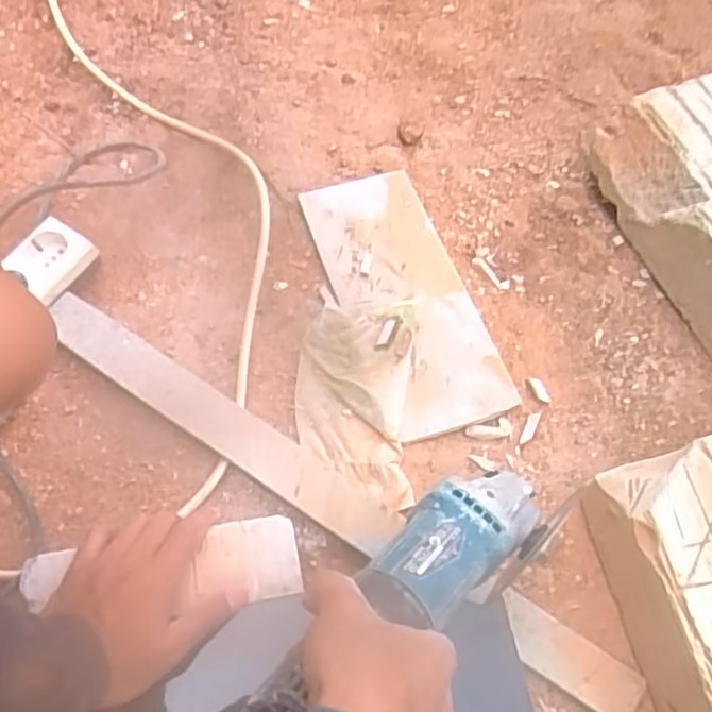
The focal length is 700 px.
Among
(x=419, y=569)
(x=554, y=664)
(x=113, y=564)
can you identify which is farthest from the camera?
(x=554, y=664)

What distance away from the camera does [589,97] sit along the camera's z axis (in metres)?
0.860

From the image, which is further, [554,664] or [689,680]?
[554,664]

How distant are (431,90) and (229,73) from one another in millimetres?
249

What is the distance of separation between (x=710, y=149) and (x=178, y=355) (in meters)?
0.553

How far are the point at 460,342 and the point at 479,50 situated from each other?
1.427ft

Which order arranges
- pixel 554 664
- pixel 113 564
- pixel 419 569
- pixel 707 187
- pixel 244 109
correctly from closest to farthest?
pixel 419 569
pixel 113 564
pixel 554 664
pixel 707 187
pixel 244 109

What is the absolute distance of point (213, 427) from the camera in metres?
0.615

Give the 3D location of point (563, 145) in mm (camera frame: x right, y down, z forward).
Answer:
(244, -248, 828)

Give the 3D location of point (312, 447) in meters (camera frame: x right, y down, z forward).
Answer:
(-0.038, 0.081, 0.622)

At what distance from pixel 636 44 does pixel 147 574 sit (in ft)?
2.773

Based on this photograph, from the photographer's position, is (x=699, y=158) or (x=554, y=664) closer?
(x=554, y=664)

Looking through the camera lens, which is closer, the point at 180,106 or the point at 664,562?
the point at 664,562

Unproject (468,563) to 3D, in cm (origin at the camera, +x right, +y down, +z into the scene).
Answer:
(6.8, 12.7, 43.0)

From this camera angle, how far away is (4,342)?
0.385 m

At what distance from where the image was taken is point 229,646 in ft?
1.588

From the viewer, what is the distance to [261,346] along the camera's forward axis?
2.262 feet

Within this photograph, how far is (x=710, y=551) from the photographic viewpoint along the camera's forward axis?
0.505 m

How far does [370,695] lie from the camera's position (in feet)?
0.996

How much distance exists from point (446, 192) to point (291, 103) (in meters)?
0.219

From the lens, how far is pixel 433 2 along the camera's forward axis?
0.931m

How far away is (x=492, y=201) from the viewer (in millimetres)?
780

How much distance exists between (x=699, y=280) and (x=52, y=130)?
0.712 m
